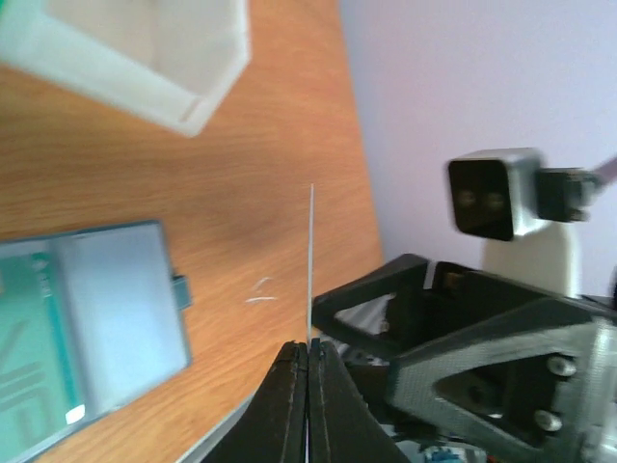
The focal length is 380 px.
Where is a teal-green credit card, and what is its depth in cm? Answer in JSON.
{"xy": [41, 402], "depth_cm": 17.2}
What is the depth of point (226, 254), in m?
0.315
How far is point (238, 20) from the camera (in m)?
0.239
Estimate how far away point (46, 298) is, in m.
0.180
